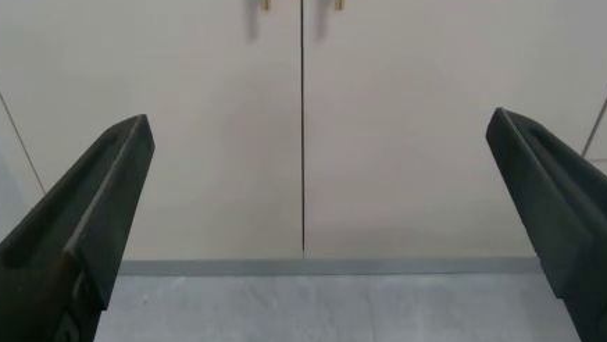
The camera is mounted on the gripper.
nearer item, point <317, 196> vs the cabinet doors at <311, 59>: the cabinet doors at <311, 59>
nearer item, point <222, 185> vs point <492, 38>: point <492, 38>
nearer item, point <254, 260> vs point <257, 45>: point <257, 45>
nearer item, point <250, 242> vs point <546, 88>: point <546, 88>
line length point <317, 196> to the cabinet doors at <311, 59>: 23.1 centimetres
